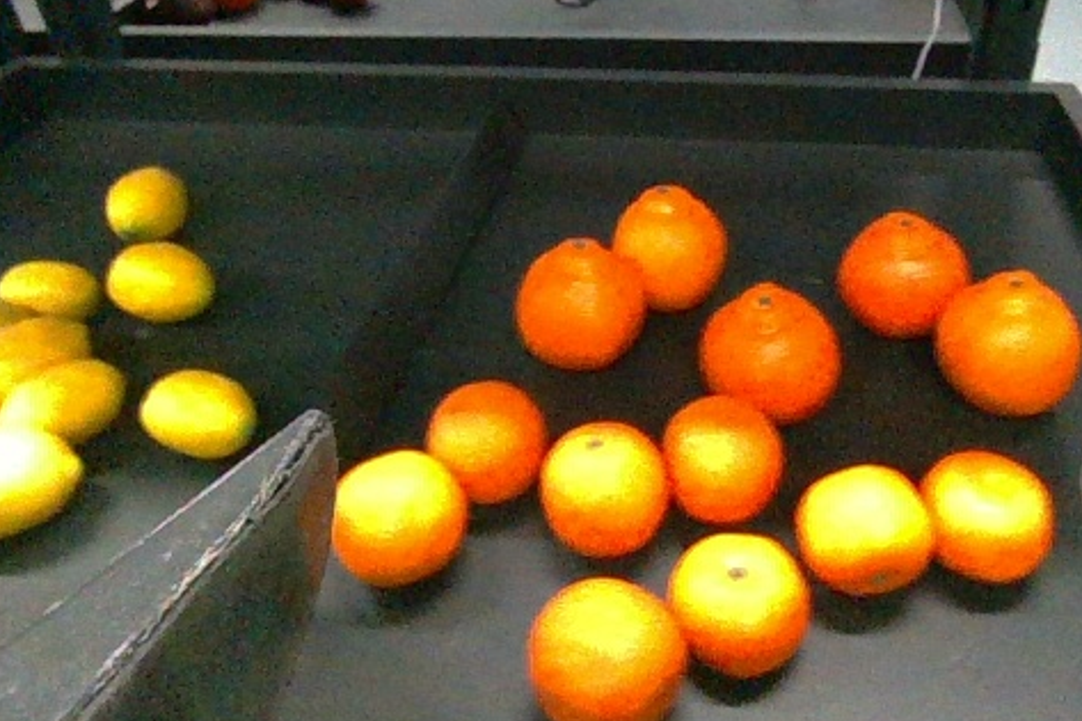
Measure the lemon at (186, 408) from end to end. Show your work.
True size ≈ 7.5 cm
Edges: (145, 395), (252, 431)
Size in the image = √((252 - 145)² + (431 - 395)²) = 113 px
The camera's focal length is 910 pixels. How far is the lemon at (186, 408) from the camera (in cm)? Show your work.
Depth = focal length · true size / size in the image = 910 · 7.5 / 113 = 60.4 cm
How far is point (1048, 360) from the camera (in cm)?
58.9
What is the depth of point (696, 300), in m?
0.74
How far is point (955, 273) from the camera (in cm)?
67.5
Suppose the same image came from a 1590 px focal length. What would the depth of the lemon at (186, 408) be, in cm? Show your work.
Depth = focal length · true size / size in the image = 1590 · 7.5 / 113 = 105.5 cm
